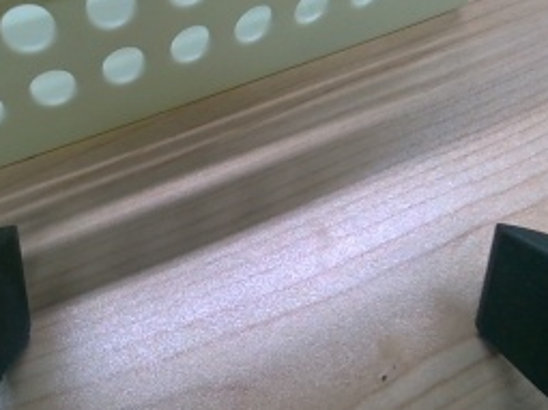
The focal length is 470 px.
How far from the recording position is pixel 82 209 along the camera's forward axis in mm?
112

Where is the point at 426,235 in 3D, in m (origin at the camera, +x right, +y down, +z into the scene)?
(0.037, 0.008, 0.123)

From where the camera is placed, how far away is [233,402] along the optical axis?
0.097 metres

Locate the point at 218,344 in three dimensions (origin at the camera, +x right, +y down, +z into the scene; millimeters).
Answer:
(-13, 31, 101)

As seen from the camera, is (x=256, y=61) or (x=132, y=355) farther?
(x=256, y=61)

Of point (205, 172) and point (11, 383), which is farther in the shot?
point (205, 172)

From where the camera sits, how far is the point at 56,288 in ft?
0.336

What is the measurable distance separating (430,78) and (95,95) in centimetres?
9.5

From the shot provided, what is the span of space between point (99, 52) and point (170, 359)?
0.071m

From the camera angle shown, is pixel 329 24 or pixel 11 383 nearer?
pixel 11 383

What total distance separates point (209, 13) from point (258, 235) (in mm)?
55

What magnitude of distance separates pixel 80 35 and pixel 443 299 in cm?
10.2

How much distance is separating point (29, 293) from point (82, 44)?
2.28 inches

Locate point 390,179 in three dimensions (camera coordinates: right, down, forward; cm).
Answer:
(3.0, -0.7, 12.8)

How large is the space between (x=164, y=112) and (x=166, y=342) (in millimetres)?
64

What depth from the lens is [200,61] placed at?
0.403ft

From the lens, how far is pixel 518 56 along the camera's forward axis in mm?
152

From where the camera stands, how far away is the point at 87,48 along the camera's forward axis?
10.0 centimetres

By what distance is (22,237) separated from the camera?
0.107m

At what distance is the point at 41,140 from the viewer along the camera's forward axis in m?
0.116

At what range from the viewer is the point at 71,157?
0.390 feet
